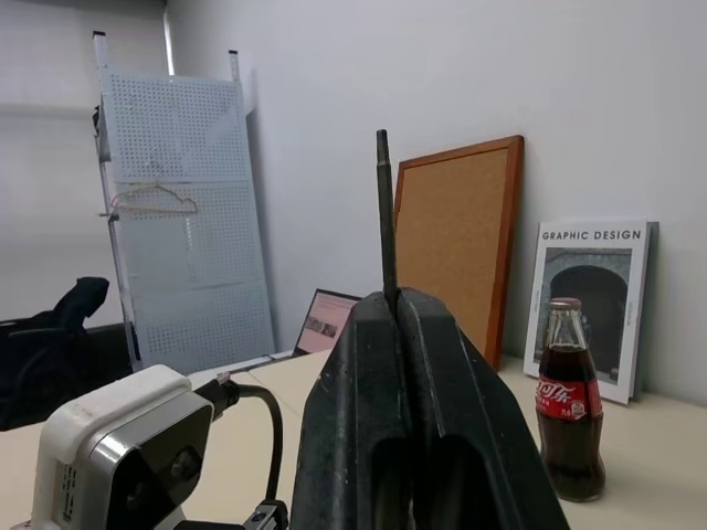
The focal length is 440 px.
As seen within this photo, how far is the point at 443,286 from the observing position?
785 millimetres

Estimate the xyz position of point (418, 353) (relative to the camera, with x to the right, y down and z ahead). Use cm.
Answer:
(1.2, 1.5, 7.1)

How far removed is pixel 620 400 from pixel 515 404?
0.606 m

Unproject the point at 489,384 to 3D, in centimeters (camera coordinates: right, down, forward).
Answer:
(2.2, 1.8, 6.6)

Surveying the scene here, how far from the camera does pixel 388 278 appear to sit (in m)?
0.099

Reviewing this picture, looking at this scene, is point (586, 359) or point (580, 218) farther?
point (580, 218)

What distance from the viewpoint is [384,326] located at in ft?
0.254

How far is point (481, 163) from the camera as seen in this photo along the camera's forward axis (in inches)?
29.52

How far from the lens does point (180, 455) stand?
15.4 centimetres

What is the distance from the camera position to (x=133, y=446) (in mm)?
132

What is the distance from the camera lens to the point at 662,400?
561 mm

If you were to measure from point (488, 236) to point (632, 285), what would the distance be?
22.4 cm

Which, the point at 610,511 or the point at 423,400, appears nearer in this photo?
the point at 423,400

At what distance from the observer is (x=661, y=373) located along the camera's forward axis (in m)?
0.574

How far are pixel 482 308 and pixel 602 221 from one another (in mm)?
220

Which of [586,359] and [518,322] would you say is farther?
[518,322]

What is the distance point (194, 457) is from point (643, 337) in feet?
2.062

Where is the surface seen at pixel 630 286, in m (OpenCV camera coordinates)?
(0.368, 0.028, 0.561)

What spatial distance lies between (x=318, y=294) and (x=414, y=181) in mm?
606

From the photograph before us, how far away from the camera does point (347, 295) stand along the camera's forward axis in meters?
1.226

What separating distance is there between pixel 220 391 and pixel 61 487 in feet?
0.200

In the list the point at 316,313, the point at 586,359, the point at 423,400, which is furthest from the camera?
the point at 316,313

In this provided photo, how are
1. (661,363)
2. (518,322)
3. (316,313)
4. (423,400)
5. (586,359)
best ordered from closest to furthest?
(423,400), (586,359), (661,363), (518,322), (316,313)
